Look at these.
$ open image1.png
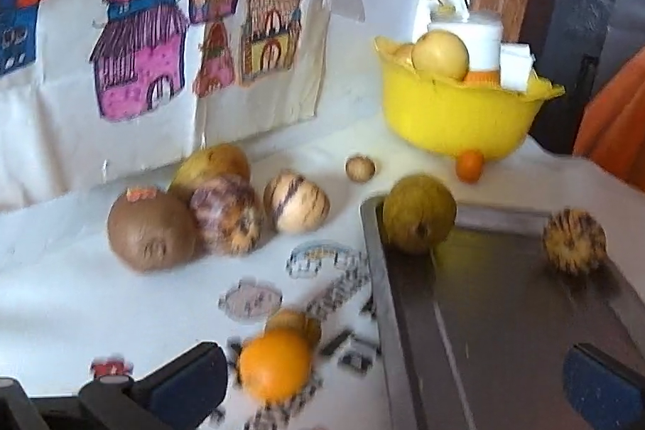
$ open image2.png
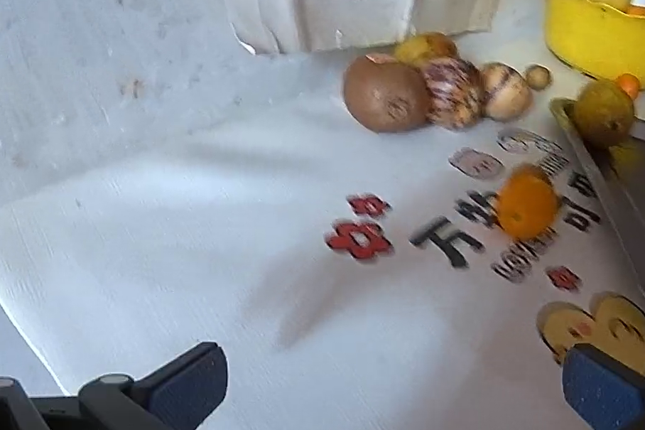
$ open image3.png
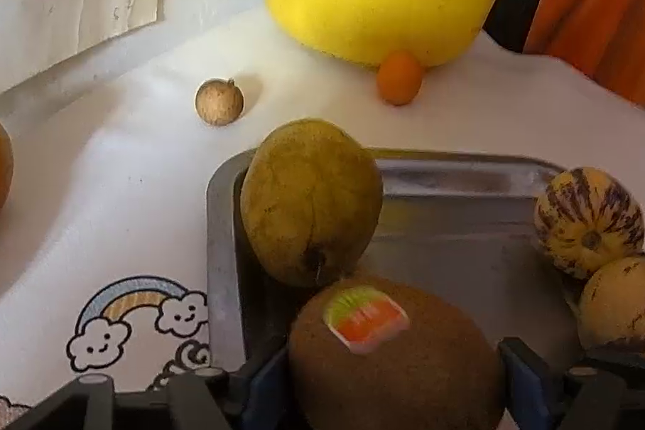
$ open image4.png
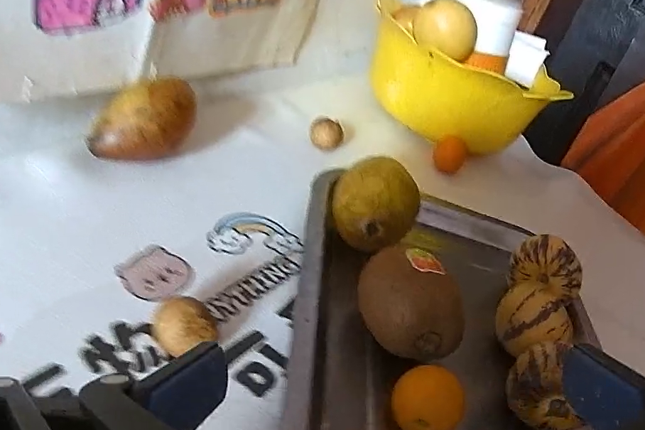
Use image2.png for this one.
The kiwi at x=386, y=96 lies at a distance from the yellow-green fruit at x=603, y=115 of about 17.6 centimetres.
